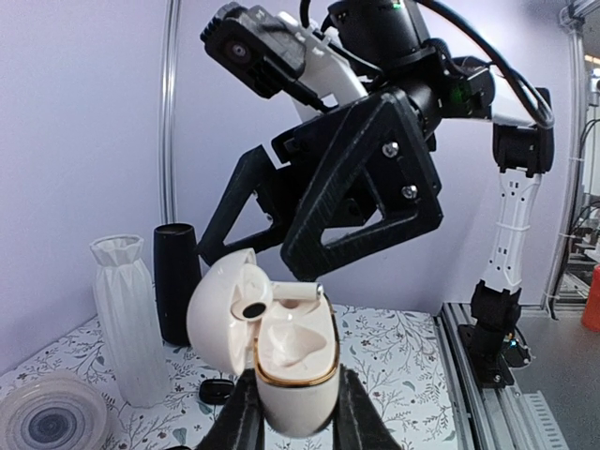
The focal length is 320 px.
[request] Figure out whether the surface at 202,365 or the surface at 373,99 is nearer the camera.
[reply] surface at 373,99
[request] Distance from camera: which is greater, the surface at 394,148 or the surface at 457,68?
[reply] surface at 457,68
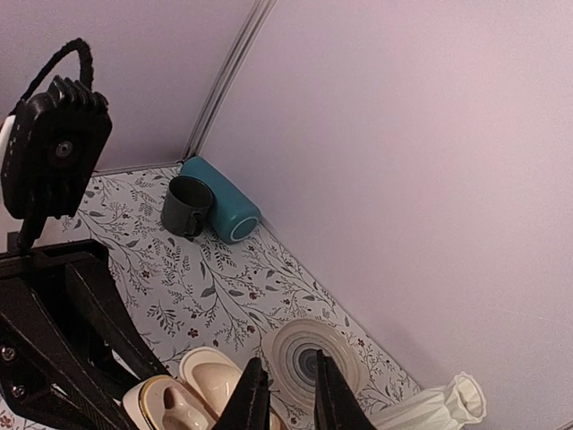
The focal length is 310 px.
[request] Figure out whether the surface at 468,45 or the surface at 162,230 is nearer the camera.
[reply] surface at 468,45
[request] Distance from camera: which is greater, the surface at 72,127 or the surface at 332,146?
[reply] surface at 332,146
